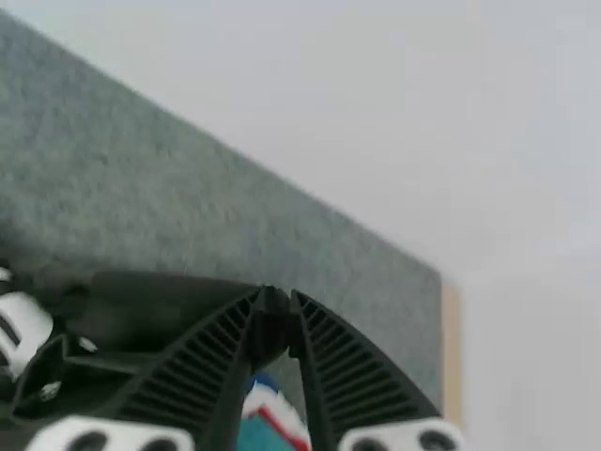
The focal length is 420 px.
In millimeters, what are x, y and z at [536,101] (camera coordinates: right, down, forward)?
(203, -112, 380)

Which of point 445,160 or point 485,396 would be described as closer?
point 445,160

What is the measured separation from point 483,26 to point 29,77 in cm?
39.3

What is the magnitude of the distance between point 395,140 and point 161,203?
24.6cm

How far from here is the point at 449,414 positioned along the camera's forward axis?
0.528 meters

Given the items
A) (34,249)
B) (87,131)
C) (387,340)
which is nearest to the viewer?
(34,249)

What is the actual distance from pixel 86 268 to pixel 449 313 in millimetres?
468

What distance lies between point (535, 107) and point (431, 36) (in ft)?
0.396

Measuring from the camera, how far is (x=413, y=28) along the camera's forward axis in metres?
0.348

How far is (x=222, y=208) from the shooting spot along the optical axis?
447 mm

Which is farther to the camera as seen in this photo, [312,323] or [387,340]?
[387,340]

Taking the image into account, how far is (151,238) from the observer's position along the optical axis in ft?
1.278

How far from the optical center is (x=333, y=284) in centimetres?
49.8

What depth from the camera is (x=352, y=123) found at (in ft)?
1.435

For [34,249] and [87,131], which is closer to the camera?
[34,249]

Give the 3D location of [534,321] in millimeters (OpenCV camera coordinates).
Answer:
(290, 123, 548)

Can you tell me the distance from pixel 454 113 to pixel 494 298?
1.020ft

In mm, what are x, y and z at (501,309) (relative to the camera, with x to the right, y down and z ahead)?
(265, 115, 587)

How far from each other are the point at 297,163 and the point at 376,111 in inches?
4.67

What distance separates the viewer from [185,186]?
0.431 meters

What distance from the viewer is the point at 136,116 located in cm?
43.1

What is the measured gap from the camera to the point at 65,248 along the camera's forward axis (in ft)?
1.129

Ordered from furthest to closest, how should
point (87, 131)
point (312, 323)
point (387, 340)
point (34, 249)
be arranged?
point (387, 340) → point (87, 131) → point (34, 249) → point (312, 323)
